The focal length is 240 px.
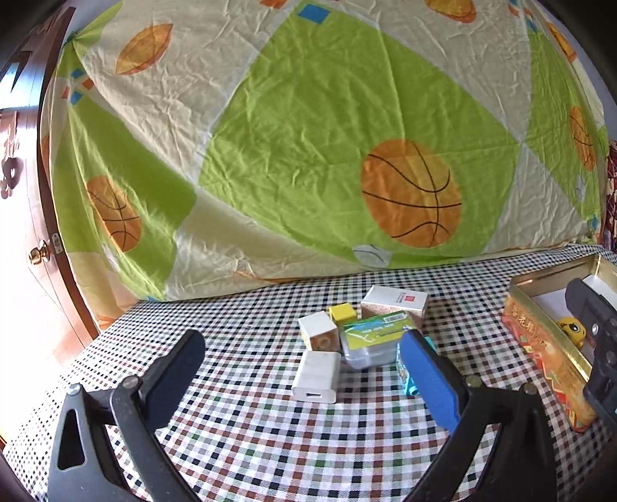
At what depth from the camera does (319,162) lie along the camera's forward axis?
0.289 m

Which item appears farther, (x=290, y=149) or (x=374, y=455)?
(x=290, y=149)

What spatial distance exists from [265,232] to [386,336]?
0.236 metres

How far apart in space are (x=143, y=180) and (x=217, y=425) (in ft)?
1.258

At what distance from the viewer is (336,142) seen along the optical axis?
10.86 inches

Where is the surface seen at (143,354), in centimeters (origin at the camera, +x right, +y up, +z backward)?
(-23.2, -13.3, -27.2)

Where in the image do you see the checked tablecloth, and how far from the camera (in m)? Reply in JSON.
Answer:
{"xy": [270, 444], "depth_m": 0.146}

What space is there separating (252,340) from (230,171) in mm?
232

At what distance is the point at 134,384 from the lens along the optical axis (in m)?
0.060

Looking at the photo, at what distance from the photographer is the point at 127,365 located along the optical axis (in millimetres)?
248

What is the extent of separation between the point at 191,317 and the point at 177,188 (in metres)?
0.215

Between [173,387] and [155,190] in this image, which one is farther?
[155,190]

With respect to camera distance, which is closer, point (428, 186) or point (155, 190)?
point (428, 186)

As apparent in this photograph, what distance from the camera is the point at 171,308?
39.8 cm

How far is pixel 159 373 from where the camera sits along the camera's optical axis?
0.226ft

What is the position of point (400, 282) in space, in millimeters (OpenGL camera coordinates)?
(152, -28, -340)

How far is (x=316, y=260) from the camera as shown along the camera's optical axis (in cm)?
37.8

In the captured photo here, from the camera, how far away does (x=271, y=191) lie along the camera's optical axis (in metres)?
0.315
